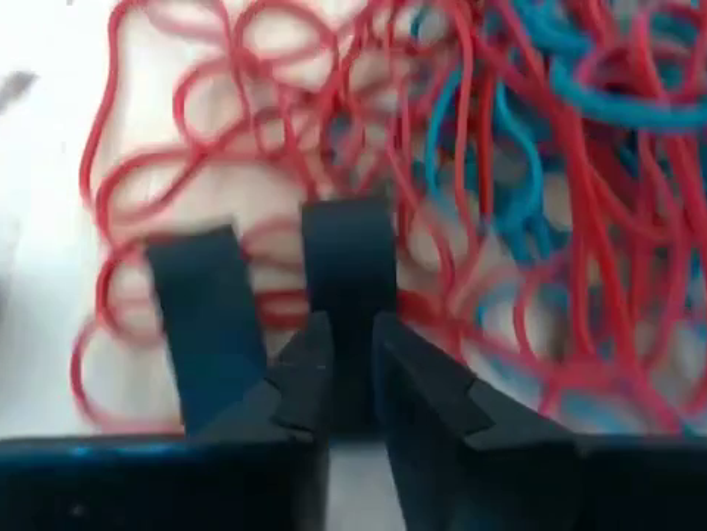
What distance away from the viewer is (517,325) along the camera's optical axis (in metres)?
0.113

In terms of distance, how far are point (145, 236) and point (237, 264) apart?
3.6 centimetres

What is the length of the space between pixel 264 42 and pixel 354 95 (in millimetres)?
30

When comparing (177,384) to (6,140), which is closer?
(177,384)

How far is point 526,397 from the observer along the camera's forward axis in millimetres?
114

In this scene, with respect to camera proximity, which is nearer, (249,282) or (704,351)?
(249,282)

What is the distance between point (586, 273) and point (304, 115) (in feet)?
0.253

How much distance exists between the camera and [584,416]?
11.5 cm

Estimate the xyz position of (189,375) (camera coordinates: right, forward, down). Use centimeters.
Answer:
(-3.4, 9.6, 2.3)

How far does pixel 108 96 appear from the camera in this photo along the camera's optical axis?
0.123m

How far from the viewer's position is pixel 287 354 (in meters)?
0.082

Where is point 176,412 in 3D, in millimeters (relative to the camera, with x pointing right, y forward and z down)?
(-42, 109, 34)

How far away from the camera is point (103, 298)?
0.368 ft

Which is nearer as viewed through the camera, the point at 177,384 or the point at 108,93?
the point at 177,384

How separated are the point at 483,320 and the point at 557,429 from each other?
50 mm

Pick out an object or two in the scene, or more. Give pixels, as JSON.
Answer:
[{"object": "wide black rubber band", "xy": [342, 273]}]

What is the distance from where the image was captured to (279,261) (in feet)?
0.384

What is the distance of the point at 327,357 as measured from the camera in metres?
0.083
